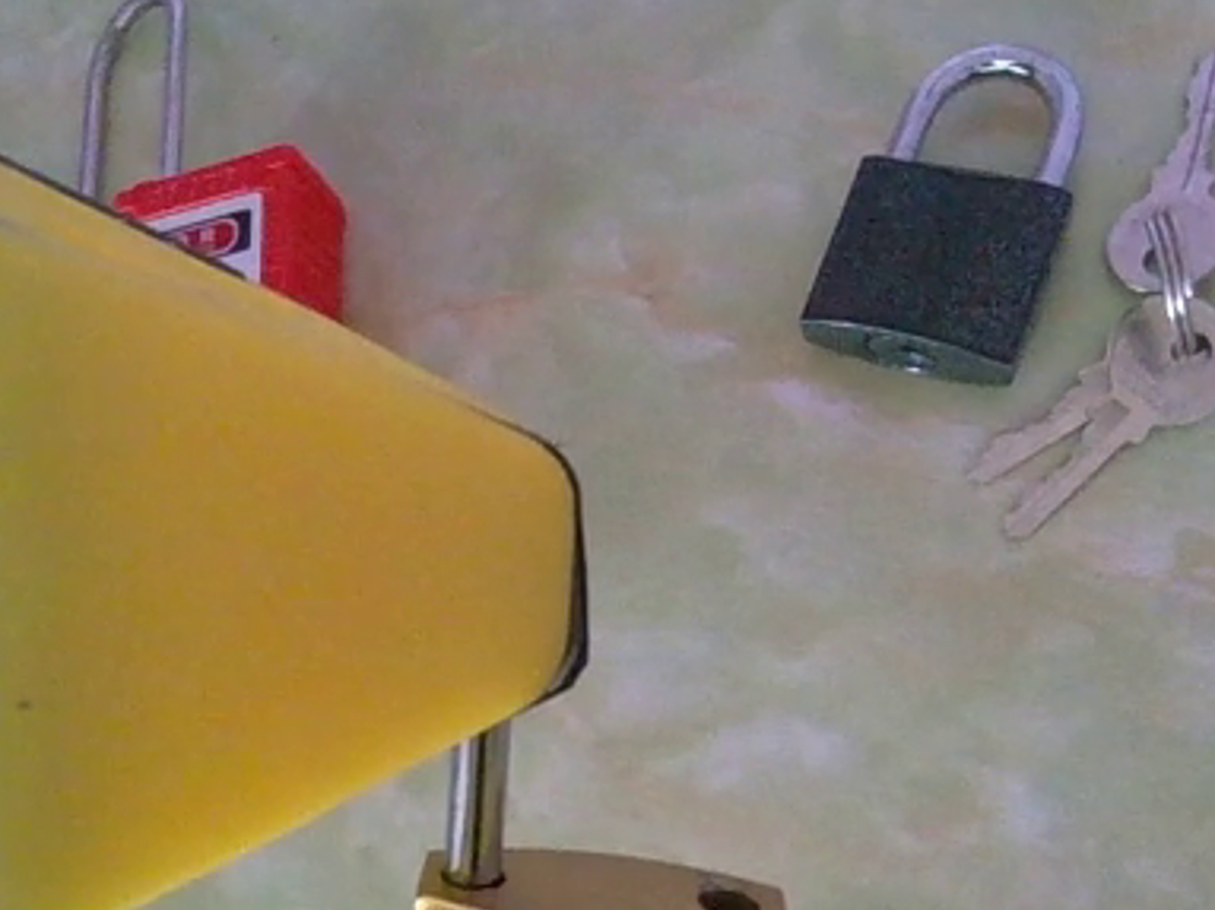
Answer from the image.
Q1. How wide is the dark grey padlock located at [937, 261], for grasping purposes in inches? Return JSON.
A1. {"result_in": 1.2}

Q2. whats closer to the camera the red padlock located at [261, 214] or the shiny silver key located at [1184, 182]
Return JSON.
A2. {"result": "shiny silver key"}

